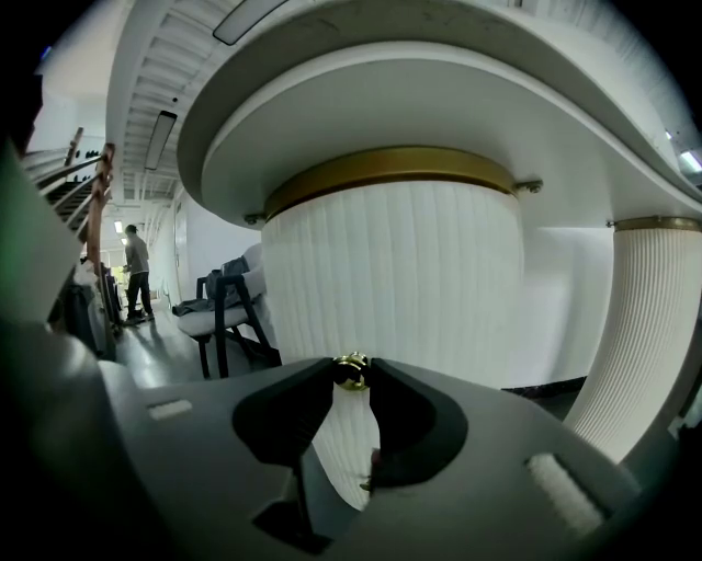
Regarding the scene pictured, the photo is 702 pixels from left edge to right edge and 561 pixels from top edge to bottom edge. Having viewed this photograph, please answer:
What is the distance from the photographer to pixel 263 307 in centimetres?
92.1

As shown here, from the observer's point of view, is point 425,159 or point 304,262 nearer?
point 425,159

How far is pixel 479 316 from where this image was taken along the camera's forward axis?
0.314 ft

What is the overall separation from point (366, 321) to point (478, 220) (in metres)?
0.100

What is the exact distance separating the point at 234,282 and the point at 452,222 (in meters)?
0.755

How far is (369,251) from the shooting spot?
0.102 metres

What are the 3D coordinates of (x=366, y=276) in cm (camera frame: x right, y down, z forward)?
(0.9, -0.1, 10.4)

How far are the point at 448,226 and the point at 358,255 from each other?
0.059 m

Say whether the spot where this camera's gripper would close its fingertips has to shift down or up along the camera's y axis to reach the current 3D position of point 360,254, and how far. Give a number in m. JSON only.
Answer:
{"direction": "up", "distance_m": 0.068}

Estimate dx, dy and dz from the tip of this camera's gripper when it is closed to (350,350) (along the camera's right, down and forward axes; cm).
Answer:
(0.5, -0.2, 0.5)

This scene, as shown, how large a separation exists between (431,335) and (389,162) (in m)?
0.115

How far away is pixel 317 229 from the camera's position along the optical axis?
109 millimetres

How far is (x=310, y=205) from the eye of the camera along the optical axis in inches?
4.28

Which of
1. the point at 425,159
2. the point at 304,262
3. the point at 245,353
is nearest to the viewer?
the point at 425,159

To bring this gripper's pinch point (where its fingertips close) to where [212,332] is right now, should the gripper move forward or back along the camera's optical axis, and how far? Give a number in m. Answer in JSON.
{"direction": "forward", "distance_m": 0.422}

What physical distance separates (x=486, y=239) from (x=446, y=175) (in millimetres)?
49

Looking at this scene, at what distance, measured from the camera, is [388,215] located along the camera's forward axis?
0.097m

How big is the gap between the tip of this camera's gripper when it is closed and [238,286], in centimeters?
70.0

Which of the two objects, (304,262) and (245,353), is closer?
(304,262)

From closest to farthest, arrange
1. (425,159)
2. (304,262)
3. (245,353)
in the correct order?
(425,159) → (304,262) → (245,353)

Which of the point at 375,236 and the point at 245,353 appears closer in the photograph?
the point at 375,236

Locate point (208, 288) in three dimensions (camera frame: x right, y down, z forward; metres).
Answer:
(-0.875, 0.064, 0.817)

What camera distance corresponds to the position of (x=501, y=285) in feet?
0.309

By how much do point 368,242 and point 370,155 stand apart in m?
0.058

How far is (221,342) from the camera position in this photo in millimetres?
538

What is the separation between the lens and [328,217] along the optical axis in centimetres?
10.6

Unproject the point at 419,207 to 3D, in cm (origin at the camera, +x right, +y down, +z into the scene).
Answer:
(4.1, -4.3, 9.3)
